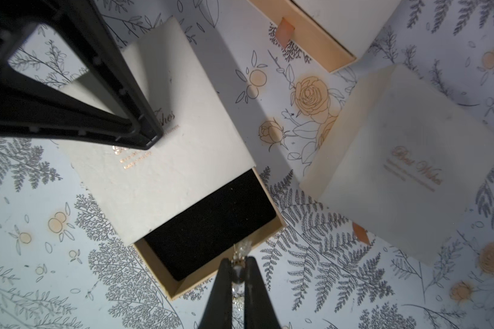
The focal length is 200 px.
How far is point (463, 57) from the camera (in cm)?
15.9
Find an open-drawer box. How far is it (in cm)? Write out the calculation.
Pixel: (183, 199)
Endpoints: (100, 206), (230, 120)
Size in the image = √((230 − 100)² + (206 − 120)²) = 156 px
True size ≈ 9.1 cm
Distance = focal length × true size ÷ size in the image = 200 × 9.1 ÷ 156 = 11.7 cm
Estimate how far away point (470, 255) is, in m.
0.18
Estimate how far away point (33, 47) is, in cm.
13.8
